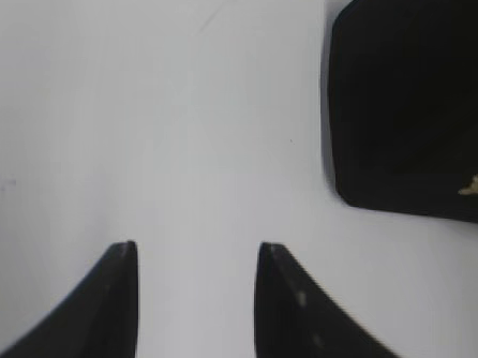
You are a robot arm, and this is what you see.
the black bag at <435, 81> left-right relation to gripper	Right.
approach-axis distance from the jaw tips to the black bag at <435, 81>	15.3 cm.
